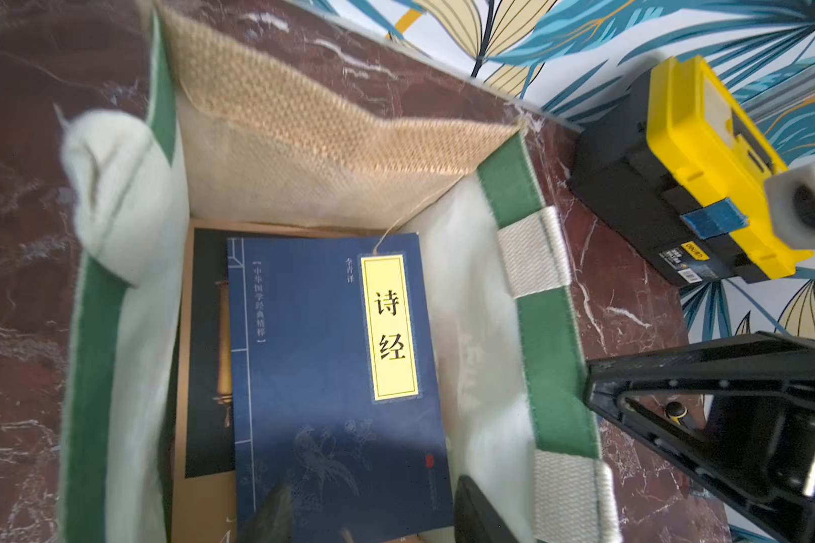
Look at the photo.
When adding a border on one side to centre the toolbox at (676, 161), which side gets the border, left or right? Answer: Right.
Someone sees this photo reflected in a mirror. Which half, right or left, should they look at to find the toolbox at (676, 161)? Answer: Left.
